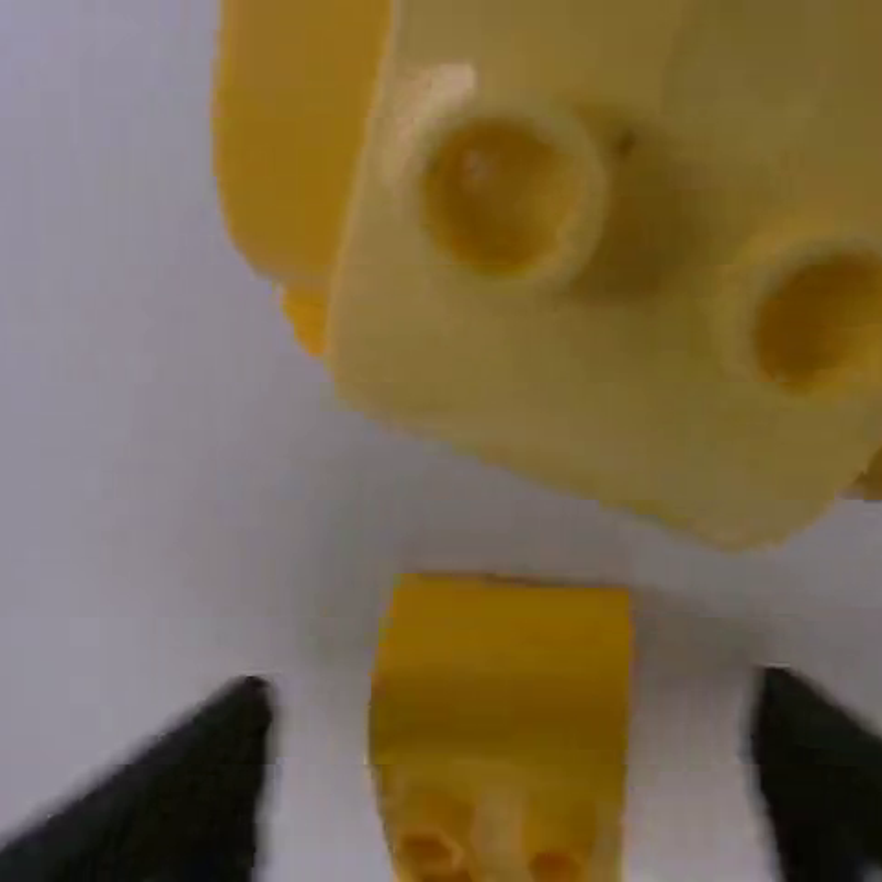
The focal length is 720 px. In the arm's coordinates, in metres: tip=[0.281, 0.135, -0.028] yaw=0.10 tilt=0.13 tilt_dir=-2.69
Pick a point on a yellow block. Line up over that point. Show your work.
Yellow block: at (500, 680)
Going straight down, the gripper lands at: (518, 713)
Gap right in the image ~ -0.001 m
Gap up in the image ~ 0.012 m
Image right, in the arm's axes = (cos(yaw), sin(yaw)) = (cos(0.10), sin(0.10)) = (0.995, 0.100)
Image up, in the arm's axes = (-sin(yaw), cos(yaw)) = (-0.100, 0.995)
Move = gap right * image right + gap up * image up = -0.001 * (0.995, 0.100) + 0.012 * (-0.100, 0.995) = (-0.002, 0.012) m
Target = tip + move = (0.281, 0.135) + (-0.002, 0.012) = (0.279, 0.147) m
Length of the move = sqrt((-0.002)**2 + 0.012**2) = 0.012 m
Lined up already (within 0.02 m)? 0.012 < 0.02, so yes
